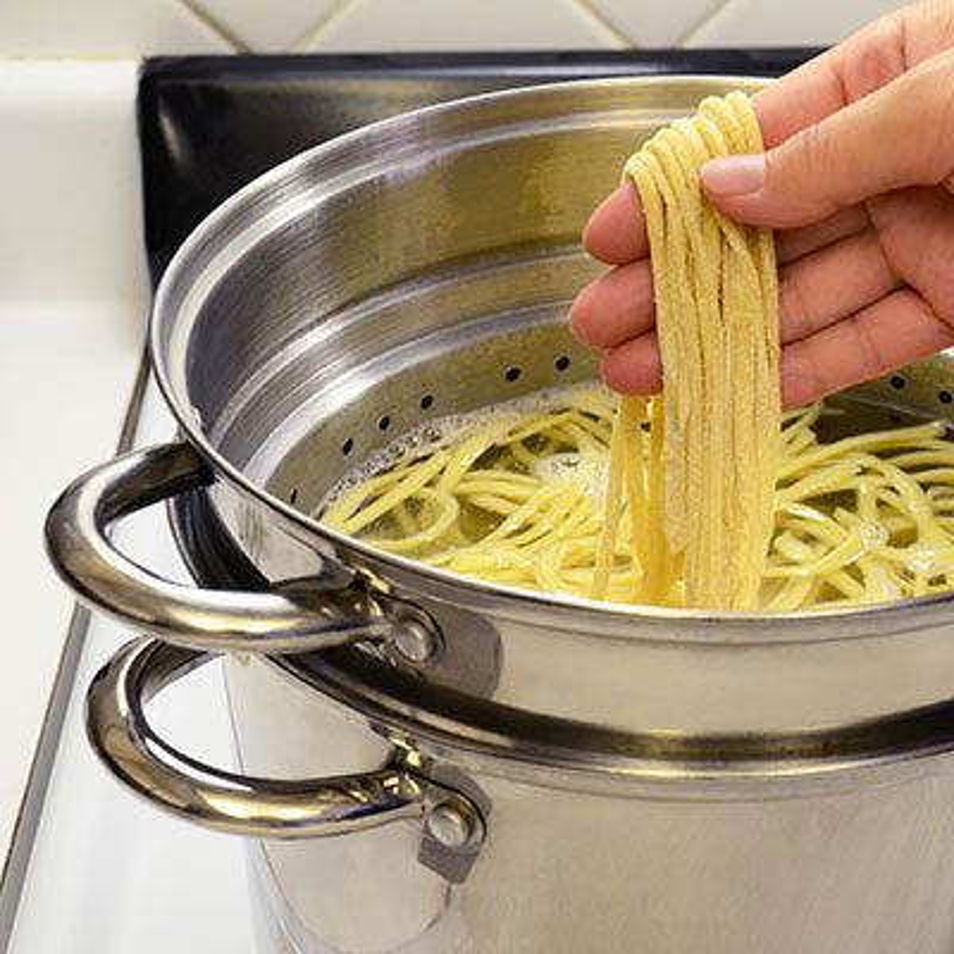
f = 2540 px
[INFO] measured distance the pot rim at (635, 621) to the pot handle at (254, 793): 0.11 m.
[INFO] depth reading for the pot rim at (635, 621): 0.51 m.
